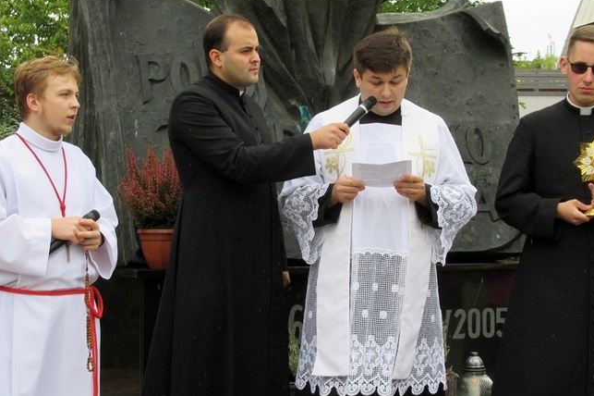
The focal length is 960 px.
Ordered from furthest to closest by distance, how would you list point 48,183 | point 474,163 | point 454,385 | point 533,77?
point 533,77, point 474,163, point 454,385, point 48,183

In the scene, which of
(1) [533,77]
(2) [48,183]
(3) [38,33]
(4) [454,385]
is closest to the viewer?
(2) [48,183]

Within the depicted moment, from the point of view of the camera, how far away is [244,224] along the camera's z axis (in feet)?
13.9

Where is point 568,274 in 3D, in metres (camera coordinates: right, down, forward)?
(1.22, 0.34, 4.29)

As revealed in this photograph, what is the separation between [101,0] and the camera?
5.80 meters

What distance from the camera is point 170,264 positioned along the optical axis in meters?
4.25

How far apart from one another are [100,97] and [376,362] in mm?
2560

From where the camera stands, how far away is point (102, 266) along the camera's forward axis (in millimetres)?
4319

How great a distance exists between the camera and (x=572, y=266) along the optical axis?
4282mm

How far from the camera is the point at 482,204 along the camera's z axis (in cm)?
701

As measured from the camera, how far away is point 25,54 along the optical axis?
15768mm

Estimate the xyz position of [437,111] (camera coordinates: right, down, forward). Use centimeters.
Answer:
(103, -63, 706)

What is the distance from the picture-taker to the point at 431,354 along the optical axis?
4.27 m

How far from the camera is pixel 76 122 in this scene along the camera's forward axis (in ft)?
20.1

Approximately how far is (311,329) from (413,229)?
0.64m

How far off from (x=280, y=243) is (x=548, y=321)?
1263 mm

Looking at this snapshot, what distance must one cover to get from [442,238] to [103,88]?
2.46m

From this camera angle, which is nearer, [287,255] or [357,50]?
[357,50]

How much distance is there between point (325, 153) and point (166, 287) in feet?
3.14

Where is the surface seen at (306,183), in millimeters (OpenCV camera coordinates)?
(43, -66, 4454)

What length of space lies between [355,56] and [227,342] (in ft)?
4.52

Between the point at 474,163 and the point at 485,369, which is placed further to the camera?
the point at 474,163

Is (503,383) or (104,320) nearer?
(503,383)
